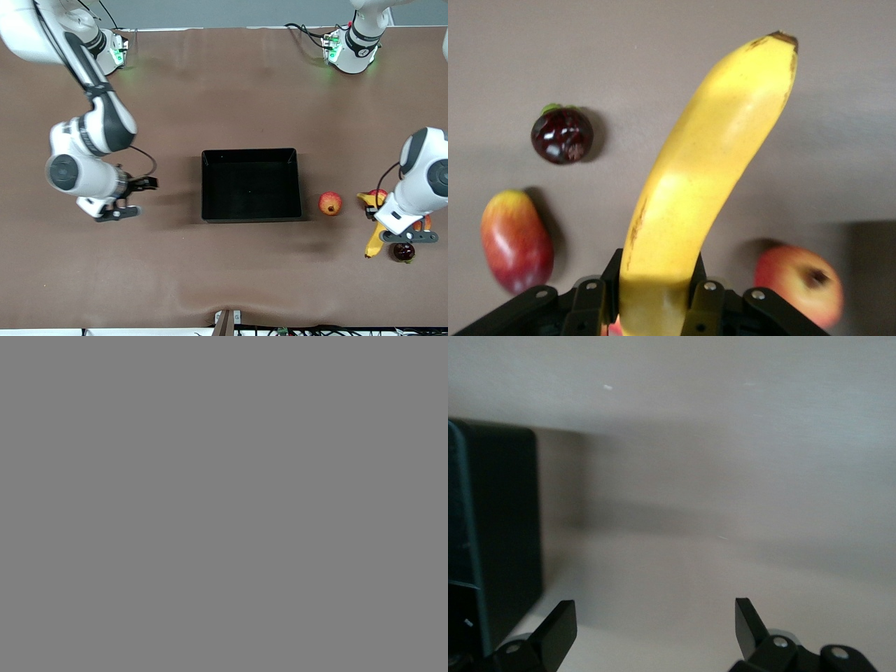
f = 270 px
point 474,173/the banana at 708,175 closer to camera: The banana at 708,175
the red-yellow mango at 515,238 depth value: 28.0 cm
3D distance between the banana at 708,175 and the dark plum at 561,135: 20.2 cm
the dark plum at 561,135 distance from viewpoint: 26.2 cm
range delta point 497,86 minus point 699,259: 16.4 cm
